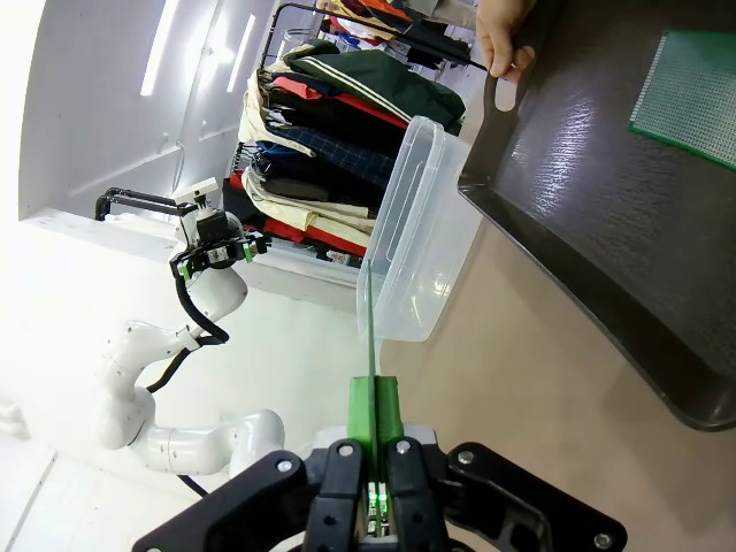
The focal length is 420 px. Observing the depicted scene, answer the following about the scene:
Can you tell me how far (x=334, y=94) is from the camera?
4.896 ft

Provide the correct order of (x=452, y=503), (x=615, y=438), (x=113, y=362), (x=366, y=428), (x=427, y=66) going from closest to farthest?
(x=452, y=503)
(x=366, y=428)
(x=615, y=438)
(x=113, y=362)
(x=427, y=66)

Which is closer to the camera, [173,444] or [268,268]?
[173,444]

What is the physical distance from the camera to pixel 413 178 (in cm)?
64.3

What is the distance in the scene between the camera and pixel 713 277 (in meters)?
0.155

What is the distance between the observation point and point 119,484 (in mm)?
2400

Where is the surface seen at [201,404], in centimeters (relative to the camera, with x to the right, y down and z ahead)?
(-91.6, 64.0, 209.1)

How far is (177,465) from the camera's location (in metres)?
0.767

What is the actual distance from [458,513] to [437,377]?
17.87 inches

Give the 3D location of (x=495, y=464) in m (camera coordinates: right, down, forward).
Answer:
(0.036, 0.051, 0.108)

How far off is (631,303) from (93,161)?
291.0 cm

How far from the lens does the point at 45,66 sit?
1.347 m

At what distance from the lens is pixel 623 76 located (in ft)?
0.793

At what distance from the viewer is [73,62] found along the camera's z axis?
1567 mm

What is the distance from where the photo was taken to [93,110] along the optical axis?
6.514 feet

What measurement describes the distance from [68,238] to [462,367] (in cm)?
198.5

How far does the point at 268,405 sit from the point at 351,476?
2.128 meters

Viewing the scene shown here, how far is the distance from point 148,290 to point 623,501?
200.2 cm

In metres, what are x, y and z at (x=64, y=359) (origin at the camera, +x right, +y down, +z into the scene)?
(-1.784, 0.422, 1.950)

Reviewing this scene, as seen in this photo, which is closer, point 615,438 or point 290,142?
point 615,438

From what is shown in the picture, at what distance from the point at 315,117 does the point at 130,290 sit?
3.907ft

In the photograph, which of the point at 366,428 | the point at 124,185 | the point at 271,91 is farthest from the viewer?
the point at 124,185
